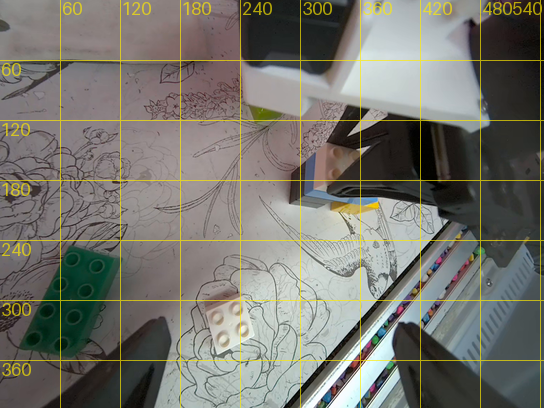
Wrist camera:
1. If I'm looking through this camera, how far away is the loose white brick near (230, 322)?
The depth is 195 millimeters.
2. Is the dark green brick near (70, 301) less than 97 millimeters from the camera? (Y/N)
N
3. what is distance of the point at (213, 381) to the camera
It's 203 millimeters away.
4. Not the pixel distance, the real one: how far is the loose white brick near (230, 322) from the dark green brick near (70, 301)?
It comes to 109 millimeters.
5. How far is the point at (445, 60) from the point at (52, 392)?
Straight line: 293 millimeters.
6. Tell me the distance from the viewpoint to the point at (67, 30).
About 216 millimeters from the camera.
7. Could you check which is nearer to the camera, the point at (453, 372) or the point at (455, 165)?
The point at (453, 372), it seems.
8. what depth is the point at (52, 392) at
I'd estimate 176 millimeters.
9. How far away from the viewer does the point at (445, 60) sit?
I'd say 88 millimeters.
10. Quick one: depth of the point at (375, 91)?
Close to 76 millimeters.
